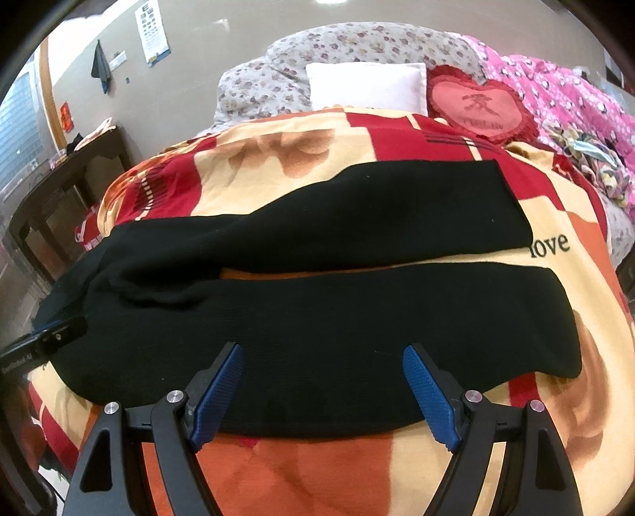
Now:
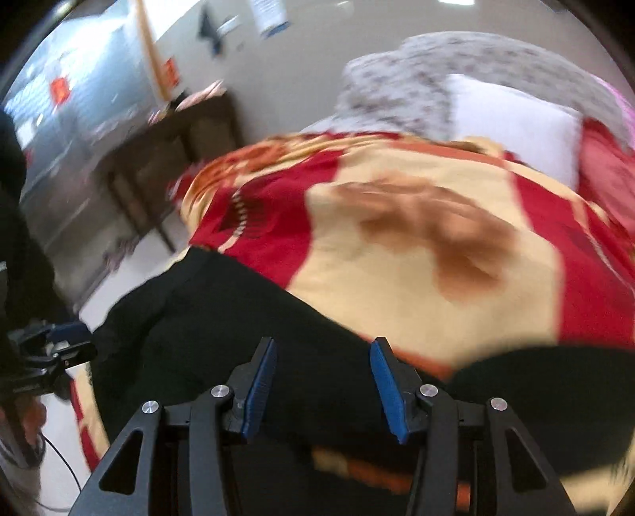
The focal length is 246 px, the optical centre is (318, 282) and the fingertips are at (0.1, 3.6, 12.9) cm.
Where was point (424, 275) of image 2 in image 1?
[274, 171]
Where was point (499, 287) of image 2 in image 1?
[324, 157]
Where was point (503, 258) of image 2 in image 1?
[324, 142]
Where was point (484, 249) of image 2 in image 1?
[310, 142]
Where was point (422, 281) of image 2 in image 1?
[273, 175]
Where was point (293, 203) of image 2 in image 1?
[185, 170]
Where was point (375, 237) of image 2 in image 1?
[241, 164]
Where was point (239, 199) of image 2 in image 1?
[146, 183]
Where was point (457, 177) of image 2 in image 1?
[303, 124]
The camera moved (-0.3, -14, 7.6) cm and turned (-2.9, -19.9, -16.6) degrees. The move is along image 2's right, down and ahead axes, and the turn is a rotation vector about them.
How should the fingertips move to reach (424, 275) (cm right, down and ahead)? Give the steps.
Match in image 1: (274, 171)
Lens distortion: too large to triangulate
Estimated depth ~ 19.0 cm
Right of the camera ~ 8.7 cm
Down from the camera ~ -0.5 cm
From the fingertips = (right, down, depth) - fingertips = (8.7, -0.5, 19.0) - (0.1, 3.6, 12.9) = (8.6, -4.1, 6.1) cm
Would closing now pinch that exact spot? no
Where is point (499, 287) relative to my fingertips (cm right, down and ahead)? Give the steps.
Match in image 1: (324, 157)
Lens distortion: too large to triangulate
Estimated depth ~ 15.1 cm
Right of the camera ~ 13.8 cm
Down from the camera ~ 0.4 cm
From the fingertips = (right, down, depth) - fingertips = (13.8, 0.4, 15.1) - (0.1, 3.6, 12.9) = (13.7, -3.2, 2.2) cm
Would closing now pinch that exact spot? no
